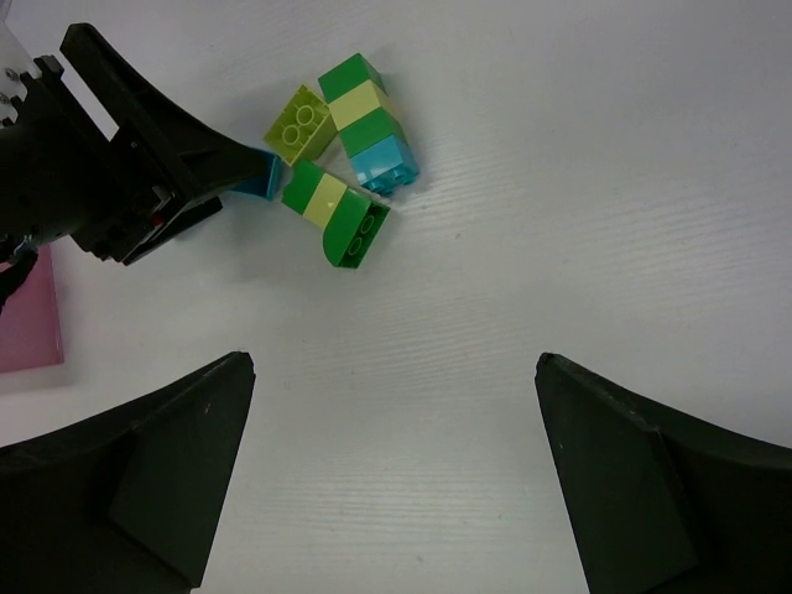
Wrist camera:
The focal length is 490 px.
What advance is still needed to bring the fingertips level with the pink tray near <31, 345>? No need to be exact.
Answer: 6 inches
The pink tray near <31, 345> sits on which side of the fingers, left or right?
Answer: Left
